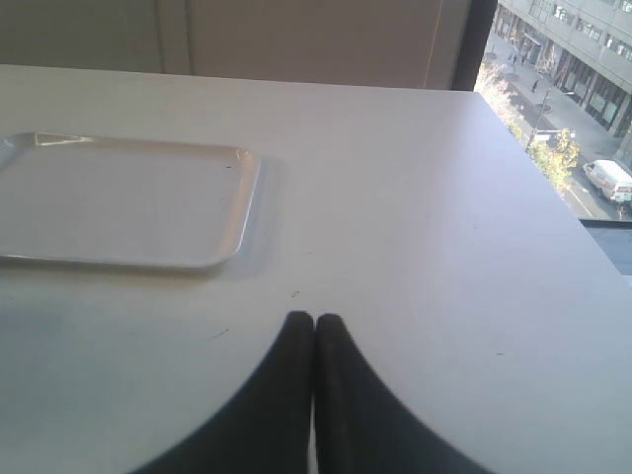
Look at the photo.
Q: How far does the spot at pixel (176, 289) lie from the point of view of this shot?
A: 13.6 in
Q: Estimate how far from the lens the spot at pixel (150, 29) is.
A: 30.9 in
Q: Not the pixel distance, the real one: how far is the spot at pixel (224, 243) from the spot at pixel (369, 329)?
A: 5.5 in
Q: Is the spot at pixel (369, 329) located more distant from the camera compared to the spot at pixel (224, 243)? (yes/no)
A: no
